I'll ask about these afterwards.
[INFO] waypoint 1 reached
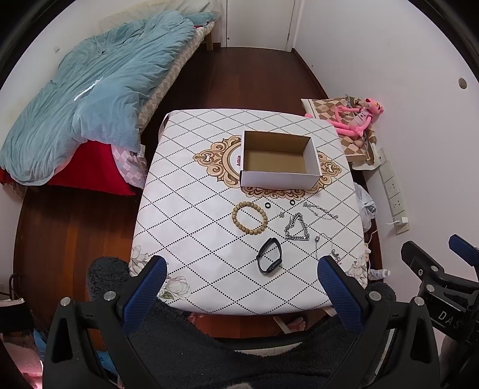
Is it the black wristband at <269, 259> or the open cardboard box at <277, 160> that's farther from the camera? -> The open cardboard box.
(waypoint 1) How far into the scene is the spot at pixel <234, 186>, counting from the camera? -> 440 millimeters.
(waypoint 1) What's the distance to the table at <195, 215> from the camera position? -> 406 millimeters.
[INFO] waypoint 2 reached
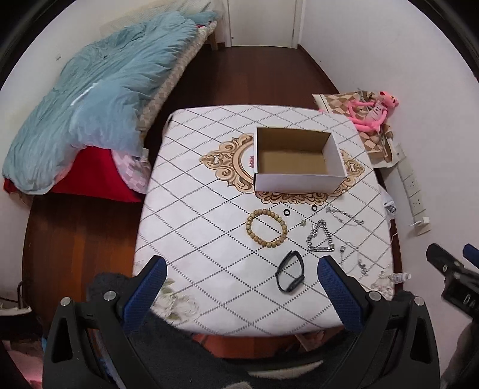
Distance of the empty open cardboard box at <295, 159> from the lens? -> 404 millimeters.
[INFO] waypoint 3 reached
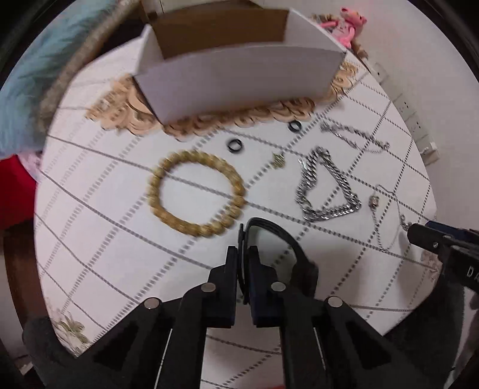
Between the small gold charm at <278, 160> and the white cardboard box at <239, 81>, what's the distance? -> 80 millimeters.
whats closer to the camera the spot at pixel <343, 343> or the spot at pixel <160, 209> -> The spot at pixel <343, 343>.
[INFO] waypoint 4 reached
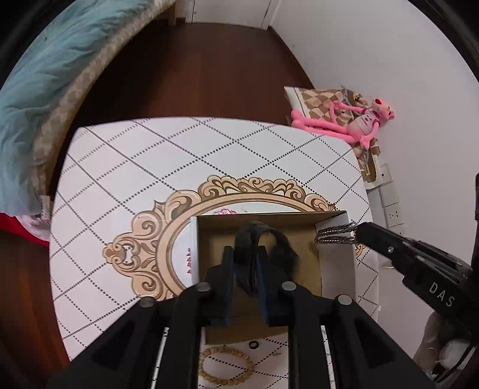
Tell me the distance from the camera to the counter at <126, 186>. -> 218 millimeters.
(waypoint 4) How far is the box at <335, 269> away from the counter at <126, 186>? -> 305 millimeters.
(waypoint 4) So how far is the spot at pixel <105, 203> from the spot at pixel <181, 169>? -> 121 millimeters.
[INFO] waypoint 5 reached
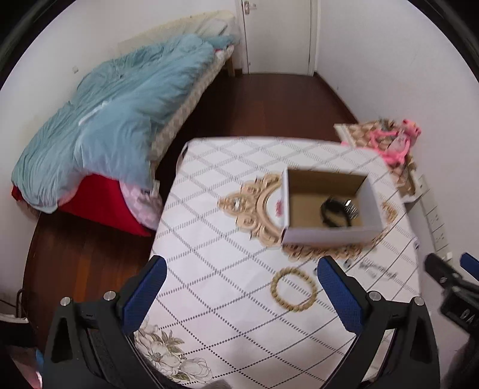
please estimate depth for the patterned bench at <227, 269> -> 299 millimeters.
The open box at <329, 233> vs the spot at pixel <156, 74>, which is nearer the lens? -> The open box at <329, 233>.
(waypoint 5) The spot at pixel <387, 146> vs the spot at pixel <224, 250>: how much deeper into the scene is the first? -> 402 millimeters.
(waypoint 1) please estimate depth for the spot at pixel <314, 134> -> 528 millimeters.
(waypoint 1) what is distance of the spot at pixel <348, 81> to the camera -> 897 millimeters.
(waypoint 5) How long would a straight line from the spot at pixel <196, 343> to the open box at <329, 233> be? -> 278 millimeters.
